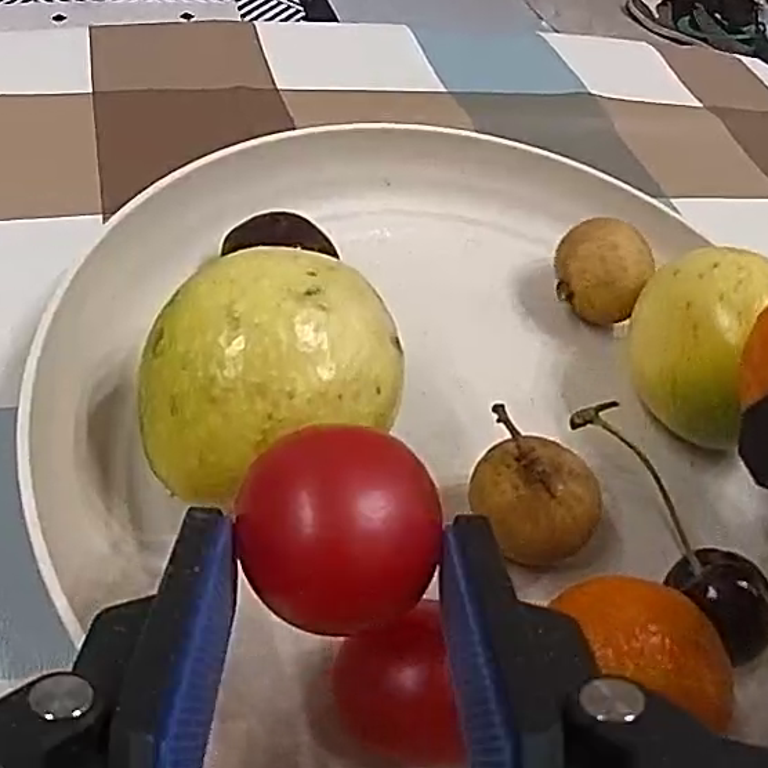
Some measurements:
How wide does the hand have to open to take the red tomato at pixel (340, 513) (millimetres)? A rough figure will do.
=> The true width of the red tomato at pixel (340, 513) is 29 mm.
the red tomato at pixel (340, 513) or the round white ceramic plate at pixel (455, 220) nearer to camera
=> Of the red tomato at pixel (340, 513) and the round white ceramic plate at pixel (455, 220), the lower depth value goes to the red tomato.
